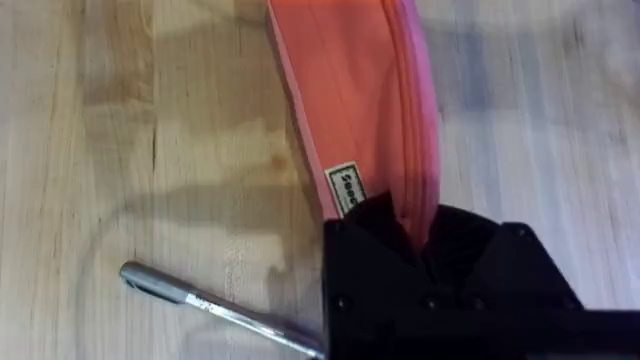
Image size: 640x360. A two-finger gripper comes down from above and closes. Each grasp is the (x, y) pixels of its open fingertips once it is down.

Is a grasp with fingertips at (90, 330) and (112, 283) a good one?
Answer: No

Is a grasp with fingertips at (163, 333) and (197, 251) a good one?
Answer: Yes

